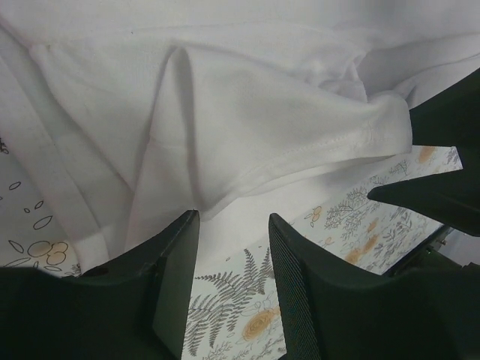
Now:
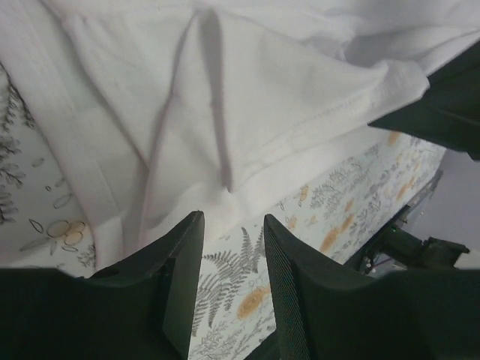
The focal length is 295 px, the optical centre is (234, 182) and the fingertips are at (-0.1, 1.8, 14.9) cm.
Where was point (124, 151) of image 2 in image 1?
[105, 175]
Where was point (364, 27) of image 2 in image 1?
[382, 40]
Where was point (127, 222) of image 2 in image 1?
[112, 244]
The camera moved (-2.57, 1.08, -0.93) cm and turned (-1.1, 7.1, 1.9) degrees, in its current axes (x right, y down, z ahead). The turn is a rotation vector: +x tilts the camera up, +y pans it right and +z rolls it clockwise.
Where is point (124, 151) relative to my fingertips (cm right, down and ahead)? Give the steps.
Match in image 1: (105, 175)
Lens distortion: small
Corrected for the turn = (105, 175) rotated by (1.1, -7.1, -1.9) degrees = (58, 174)
Shift in x = 58 − 124 = -66 px
Pixels from centre = 58 − 234 = -176 px
Depth = (focal length × move right − pixels from centre × move ahead) / shift = (295 × (-2.57) − (-176) × (-0.93)) / (-66) = (-758.15 − 163.68) / (-66) = -921.83 / (-66) = 14.0 cm
Right of the camera = (x − centre x) × depth / focal length = (124 − 234) × 14.0 / 295 = -5.2 cm
Down from the camera = (y − centre y) × depth / focal length = (151 − 182) × 14.0 / 295 = -1.5 cm
Offset = (right, down, depth) − fingertips = (-5.2, -1.5, 14.0) − (-0.1, 1.8, 14.9) = (-5.1, -3.3, -0.9) cm
Is that point where the fingertips would close? no
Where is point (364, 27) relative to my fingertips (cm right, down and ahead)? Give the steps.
Match in image 1: (382, 40)
Lens distortion: small
Corrected for the turn = (382, 40) rotated by (1.1, -7.1, -1.9) degrees = (335, 36)
Shift in x = 335 − 364 = -29 px
Pixels from centre = 335 − 234 = 101 px
Depth = (focal length × move right − pixels from centre × move ahead) / shift = (295 × (-2.57) − 101 × (-0.93)) / (-29) = (-758.15 − (-93.93)) / (-29) = -664.22 / (-29) = 22.9 cm
Right of the camera ≈ 10.3 cm
Down from the camera ≈ -12.2 cm
Offset = (right, down, depth) − fingertips = (10.3, -12.2, 22.9) − (-0.1, 1.8, 14.9) = (10.4, -14.0, 8.0) cm
Is that point where the fingertips would close? no
